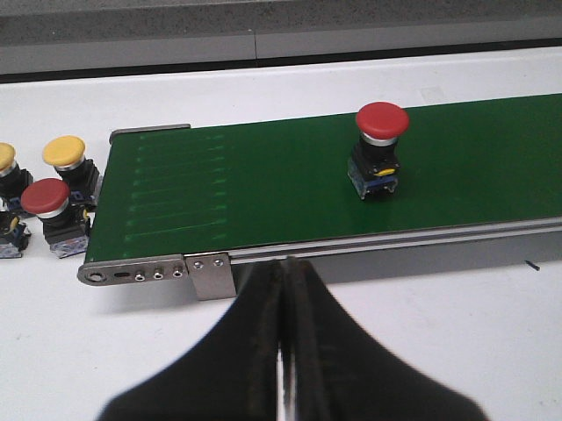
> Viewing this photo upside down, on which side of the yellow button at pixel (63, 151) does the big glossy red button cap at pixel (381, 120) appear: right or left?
left
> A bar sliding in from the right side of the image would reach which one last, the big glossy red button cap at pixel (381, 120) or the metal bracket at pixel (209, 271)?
the metal bracket
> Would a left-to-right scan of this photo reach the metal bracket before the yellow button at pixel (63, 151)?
no
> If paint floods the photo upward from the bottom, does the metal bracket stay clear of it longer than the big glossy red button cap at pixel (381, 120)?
no
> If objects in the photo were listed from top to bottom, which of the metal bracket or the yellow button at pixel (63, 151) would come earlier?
the yellow button
